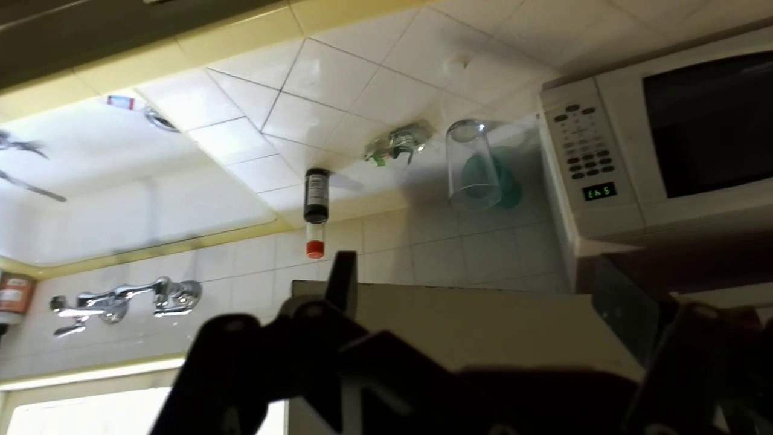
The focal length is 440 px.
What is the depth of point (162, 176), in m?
1.09
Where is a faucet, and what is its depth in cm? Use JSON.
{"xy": [105, 304], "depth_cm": 98.2}
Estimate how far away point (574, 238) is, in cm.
56.0
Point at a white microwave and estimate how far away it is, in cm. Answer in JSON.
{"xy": [656, 128], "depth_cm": 57.5}
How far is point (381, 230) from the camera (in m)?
0.99
